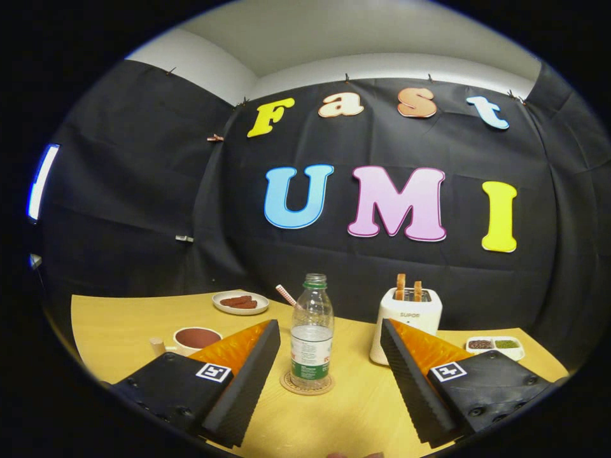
which one is more distant the spot at pixel <307, 205> or the white cup at <196, 339> The spot at pixel <307, 205>
From this vantage point, how far off is the small white plate at <240, 303>? 26.2 inches
Say the depth of the spot at pixel <240, 114>. 51.1 inches
